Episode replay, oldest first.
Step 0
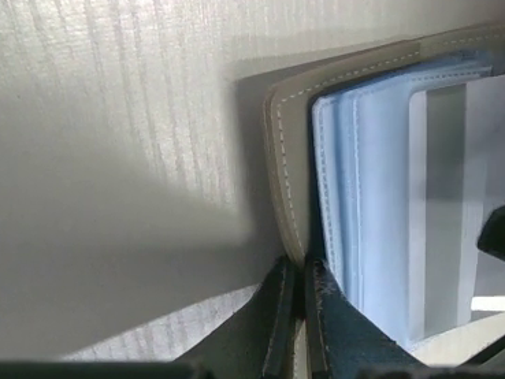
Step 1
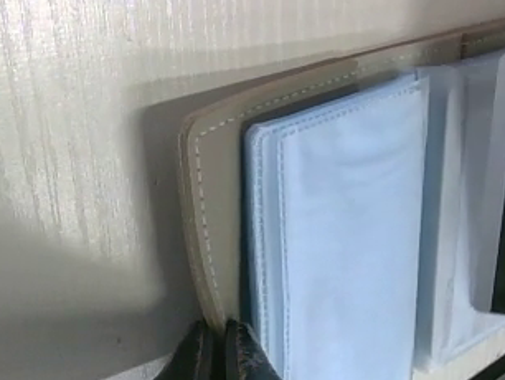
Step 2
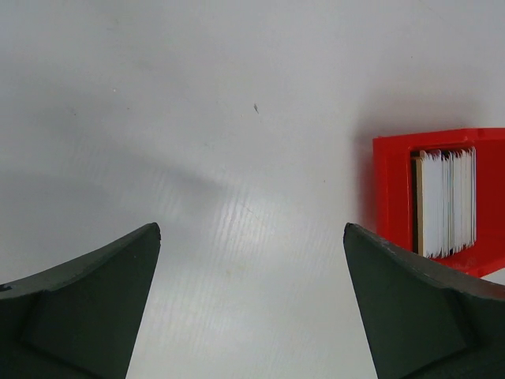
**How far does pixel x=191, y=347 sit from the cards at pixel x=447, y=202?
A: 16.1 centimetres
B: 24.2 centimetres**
B

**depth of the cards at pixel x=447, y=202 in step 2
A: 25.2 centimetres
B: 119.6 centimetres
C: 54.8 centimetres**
A

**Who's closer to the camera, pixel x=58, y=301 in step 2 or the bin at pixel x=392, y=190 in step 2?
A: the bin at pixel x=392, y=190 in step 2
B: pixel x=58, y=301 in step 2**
B

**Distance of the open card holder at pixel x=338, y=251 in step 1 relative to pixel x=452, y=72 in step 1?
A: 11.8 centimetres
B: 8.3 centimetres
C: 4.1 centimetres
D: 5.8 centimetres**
D

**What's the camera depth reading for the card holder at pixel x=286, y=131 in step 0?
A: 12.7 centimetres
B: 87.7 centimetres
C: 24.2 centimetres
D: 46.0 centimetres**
A

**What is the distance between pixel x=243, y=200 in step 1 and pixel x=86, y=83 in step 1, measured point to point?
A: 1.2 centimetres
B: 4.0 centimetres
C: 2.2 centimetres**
B

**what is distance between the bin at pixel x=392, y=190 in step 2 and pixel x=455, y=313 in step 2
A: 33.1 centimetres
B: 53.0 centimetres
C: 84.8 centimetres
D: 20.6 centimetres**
D

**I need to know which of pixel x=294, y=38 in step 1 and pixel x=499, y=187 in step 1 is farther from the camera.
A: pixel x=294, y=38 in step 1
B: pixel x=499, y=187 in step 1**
B

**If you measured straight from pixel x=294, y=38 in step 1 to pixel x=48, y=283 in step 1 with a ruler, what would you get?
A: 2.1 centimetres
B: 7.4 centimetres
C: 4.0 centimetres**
B

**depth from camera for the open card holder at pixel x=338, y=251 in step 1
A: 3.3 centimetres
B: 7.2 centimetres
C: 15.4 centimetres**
C

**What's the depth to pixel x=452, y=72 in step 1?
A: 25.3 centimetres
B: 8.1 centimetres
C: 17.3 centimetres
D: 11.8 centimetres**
C

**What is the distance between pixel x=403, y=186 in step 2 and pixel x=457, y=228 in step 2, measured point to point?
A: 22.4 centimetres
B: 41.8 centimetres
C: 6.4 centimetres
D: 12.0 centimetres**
C

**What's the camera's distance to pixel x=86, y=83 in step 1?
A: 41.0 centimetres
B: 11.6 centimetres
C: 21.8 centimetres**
B

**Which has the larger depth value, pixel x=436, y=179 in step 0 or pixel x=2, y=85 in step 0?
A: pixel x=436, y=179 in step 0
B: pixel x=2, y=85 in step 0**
A

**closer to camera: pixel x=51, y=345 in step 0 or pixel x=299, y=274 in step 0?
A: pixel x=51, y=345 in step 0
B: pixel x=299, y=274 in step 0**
A

